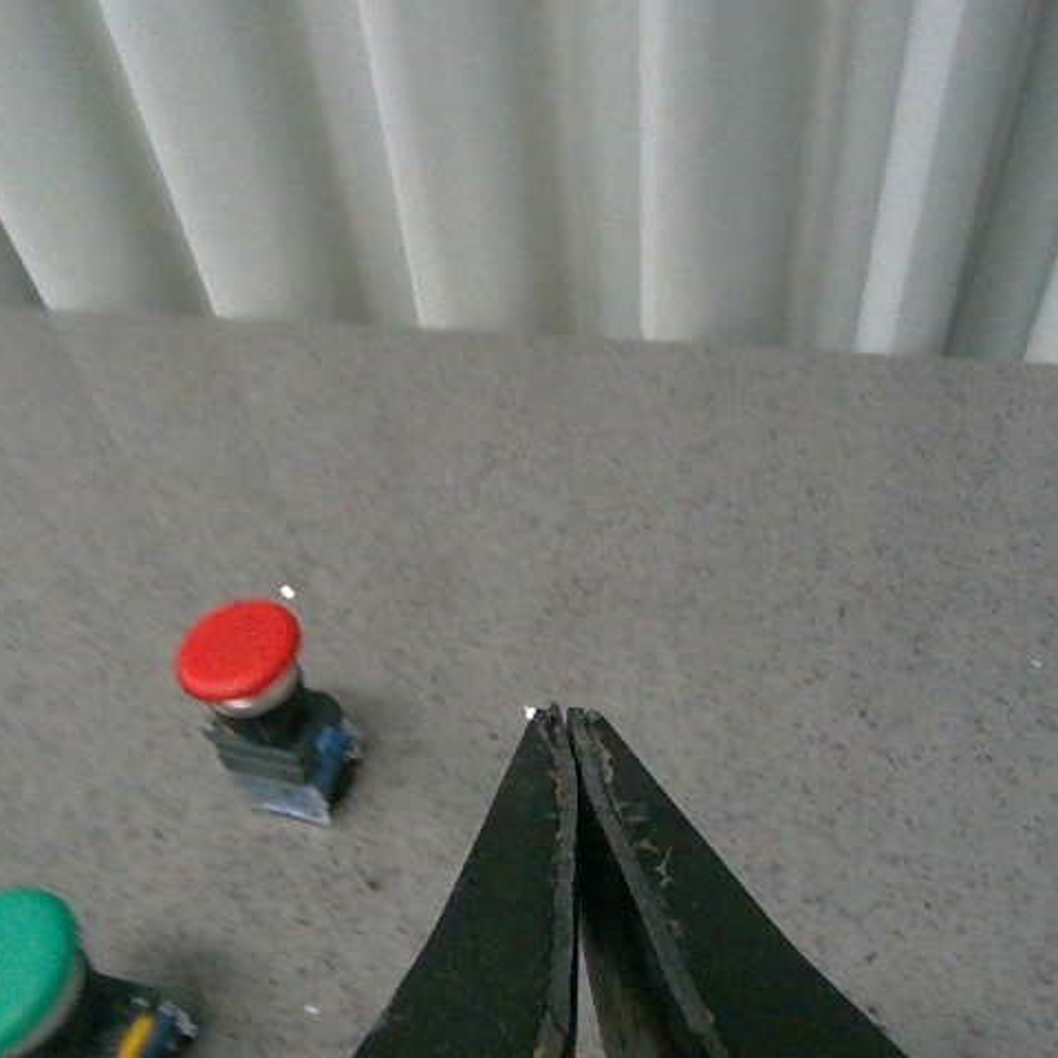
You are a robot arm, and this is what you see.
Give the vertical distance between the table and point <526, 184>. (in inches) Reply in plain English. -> Point <526, 184> is 3.0 inches above the table.
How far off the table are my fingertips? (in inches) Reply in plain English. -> The tool tip's height over the table is 7.0 inches.
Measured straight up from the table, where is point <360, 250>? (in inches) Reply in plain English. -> Measured up from the table, point <360, 250> is at 1.1 inches.
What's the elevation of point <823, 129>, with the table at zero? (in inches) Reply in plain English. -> Relative to the table, the height of point <823, 129> is 3.9 inches.
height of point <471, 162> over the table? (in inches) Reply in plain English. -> Point <471, 162> is 3.8 inches above the table.
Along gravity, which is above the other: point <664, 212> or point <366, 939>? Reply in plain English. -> Of point <664, 212> and point <366, 939>, point <664, 212> is higher.
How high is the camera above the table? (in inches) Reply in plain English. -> The camera is 10.3 inches above the table.
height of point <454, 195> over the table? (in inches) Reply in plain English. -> Measured up from the table, point <454, 195> is at 3.1 inches.
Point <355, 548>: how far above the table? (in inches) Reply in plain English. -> Relative to the table, the height of point <355, 548> is 0.0 inches.
